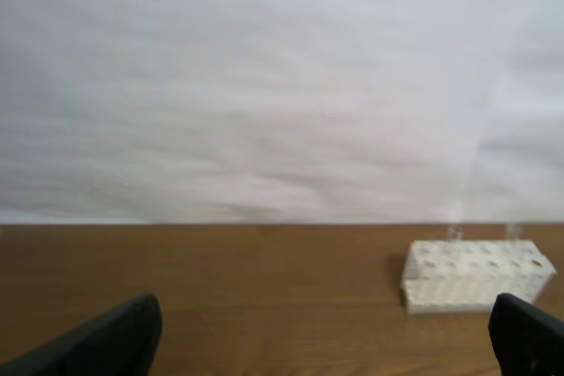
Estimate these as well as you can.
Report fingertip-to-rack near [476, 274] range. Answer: Roughly 39.8cm
